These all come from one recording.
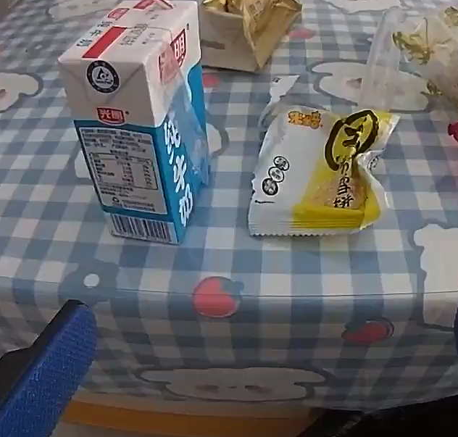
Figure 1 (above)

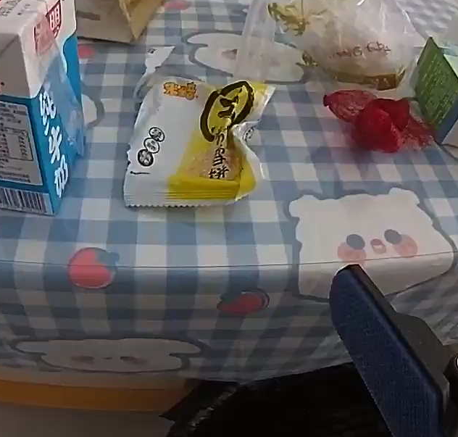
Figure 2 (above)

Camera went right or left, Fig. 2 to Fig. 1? left
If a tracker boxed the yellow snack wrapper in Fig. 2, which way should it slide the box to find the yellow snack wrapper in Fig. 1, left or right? right
